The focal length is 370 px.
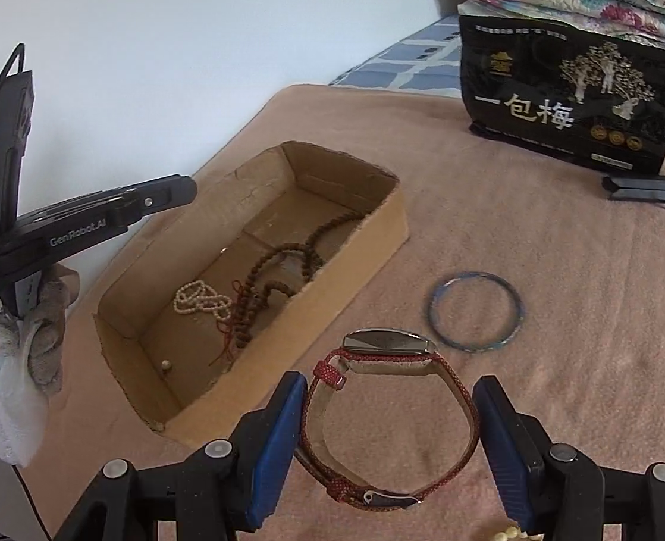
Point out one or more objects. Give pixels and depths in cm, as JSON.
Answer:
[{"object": "pink blanket", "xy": [650, 376], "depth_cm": 17.4}, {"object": "watch", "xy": [389, 416], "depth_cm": 22.5}]

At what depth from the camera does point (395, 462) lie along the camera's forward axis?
204 mm

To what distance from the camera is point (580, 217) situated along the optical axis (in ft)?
0.914

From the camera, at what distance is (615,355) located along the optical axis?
195mm

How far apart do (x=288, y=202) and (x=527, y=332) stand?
271 millimetres

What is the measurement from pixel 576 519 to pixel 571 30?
0.372m

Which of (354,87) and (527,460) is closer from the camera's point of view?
(527,460)

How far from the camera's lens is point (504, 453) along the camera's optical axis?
0.078m

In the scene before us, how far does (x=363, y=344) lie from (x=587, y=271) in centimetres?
23.2

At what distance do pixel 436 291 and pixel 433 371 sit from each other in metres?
0.173

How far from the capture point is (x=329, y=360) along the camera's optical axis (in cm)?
11.8

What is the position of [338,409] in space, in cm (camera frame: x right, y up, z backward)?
(0.3, -9.5, -23.9)

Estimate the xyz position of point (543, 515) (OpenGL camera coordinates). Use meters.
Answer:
(0.042, -0.052, -0.055)

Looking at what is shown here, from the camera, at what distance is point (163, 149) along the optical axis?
473 millimetres

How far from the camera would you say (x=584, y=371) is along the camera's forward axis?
198 millimetres

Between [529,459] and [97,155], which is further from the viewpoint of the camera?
[97,155]

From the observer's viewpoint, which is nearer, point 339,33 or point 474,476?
point 474,476

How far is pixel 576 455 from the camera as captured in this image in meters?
0.064
